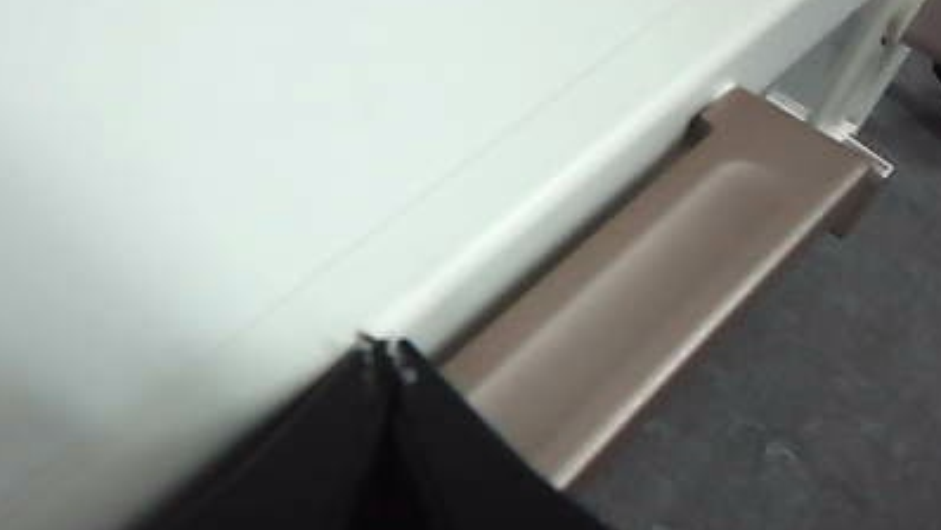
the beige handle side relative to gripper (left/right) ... Right.
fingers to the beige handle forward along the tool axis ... 1.6 inches.
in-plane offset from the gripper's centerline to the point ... Left: 0.0 inches; up: 0.3 inches.
